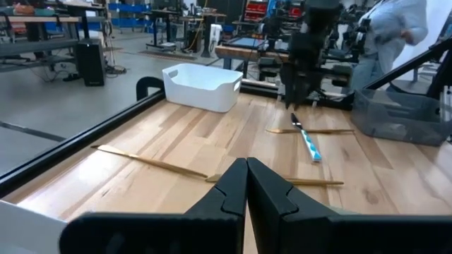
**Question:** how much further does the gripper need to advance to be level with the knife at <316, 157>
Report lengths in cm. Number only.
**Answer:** 29

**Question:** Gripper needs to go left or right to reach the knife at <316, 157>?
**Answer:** right

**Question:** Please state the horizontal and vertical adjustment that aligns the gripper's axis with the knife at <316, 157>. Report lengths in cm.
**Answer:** right 16; down 14

